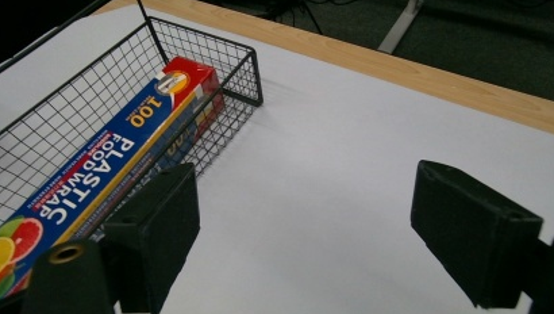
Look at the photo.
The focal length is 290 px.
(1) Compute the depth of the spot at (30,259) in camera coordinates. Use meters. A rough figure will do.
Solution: approximately 0.21 m
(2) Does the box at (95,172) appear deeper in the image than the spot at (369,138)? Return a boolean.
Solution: false
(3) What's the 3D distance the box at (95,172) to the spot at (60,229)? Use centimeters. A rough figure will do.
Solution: approximately 5 cm
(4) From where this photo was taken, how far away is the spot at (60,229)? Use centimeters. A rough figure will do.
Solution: approximately 22 cm
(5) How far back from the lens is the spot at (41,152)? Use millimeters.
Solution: approximately 330 mm
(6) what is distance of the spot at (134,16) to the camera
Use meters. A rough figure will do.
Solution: approximately 0.48 m
